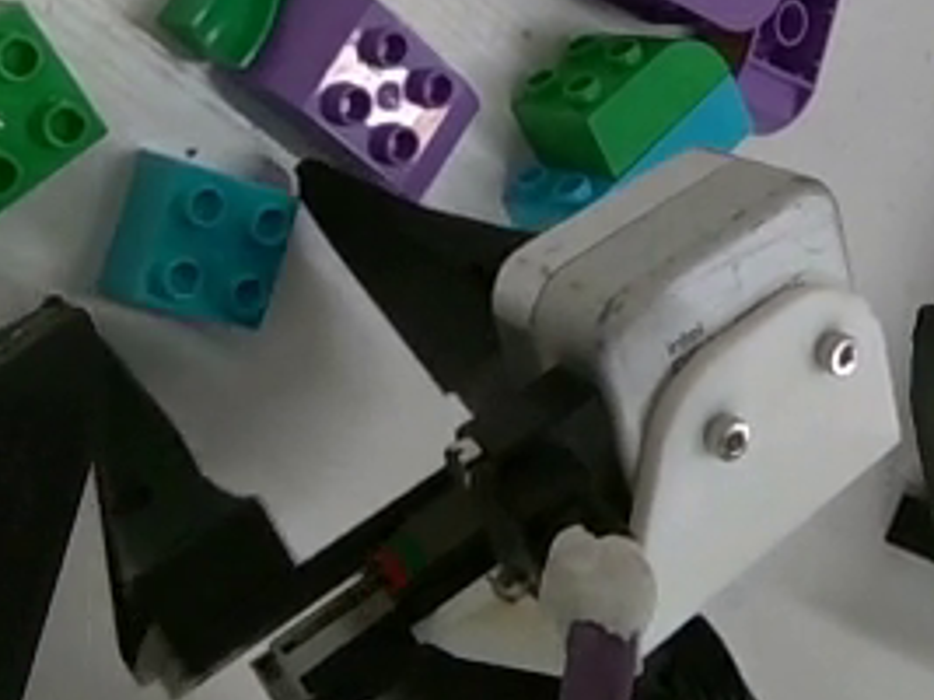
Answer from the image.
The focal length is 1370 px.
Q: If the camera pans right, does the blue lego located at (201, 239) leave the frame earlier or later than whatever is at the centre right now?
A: earlier
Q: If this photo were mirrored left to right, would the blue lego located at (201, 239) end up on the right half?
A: yes
